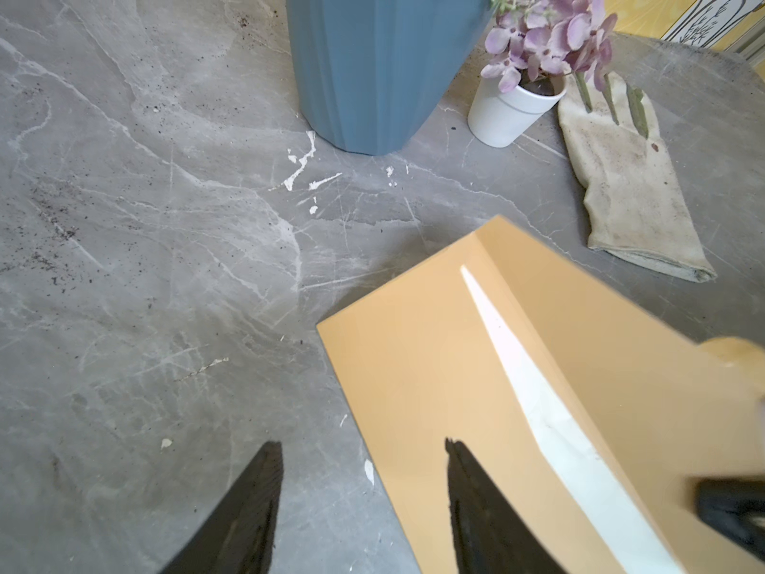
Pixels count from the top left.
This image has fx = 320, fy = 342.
If someone denied that the white inner strip is nearer the camera than the soiled cream glove, would they be right or wrong?
(A) wrong (B) right
(A)
If the white inner strip must leave the photo by the nearest side, which way does it travel, right or left?
(A) left (B) right
(B)
Facing the lens head-on, would the soiled cream glove be off to your left or right?
(A) left (B) right
(A)
Camera's-eye view: which sideways move, right or left, would risk hitting the soiled cream glove?
(A) left (B) right
(B)
Suppose the white inner strip and the soiled cream glove were shifted, keeping their distances from the camera, so it looked straight through both. Which would be at the back, the white inner strip or the soiled cream glove?
(A) the soiled cream glove (B) the white inner strip
(A)
